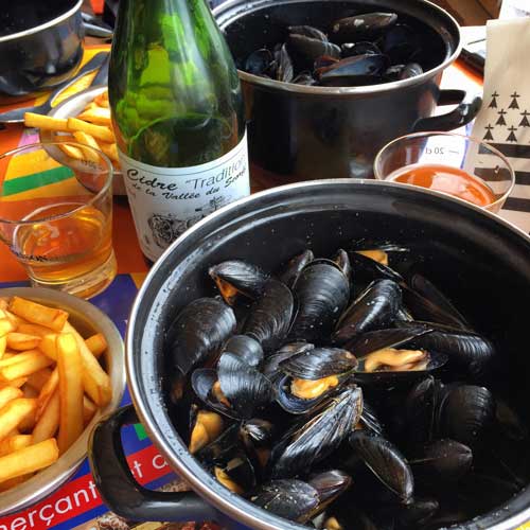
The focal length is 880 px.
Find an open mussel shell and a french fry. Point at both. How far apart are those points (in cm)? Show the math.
Open mussel shell: at (197, 335), depth ≈ 42.0 cm
French fry: at (69, 390), depth ≈ 44.1 cm
Difference in the image plane ≈ 7.2 cm
Depth difference = 44.1 − 42.0 = 2.1 cm
Straight-line distance = √(difference in the image plane² + depth difference²) = √(7.2² + 2.1²) = 7.5 cm
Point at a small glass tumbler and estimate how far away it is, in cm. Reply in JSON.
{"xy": [448, 166], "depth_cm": 55.7}
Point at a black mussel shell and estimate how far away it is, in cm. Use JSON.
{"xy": [317, 434], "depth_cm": 38.8}
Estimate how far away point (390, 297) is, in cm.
43.8
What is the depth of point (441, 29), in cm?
57.7
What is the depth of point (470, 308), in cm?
45.6
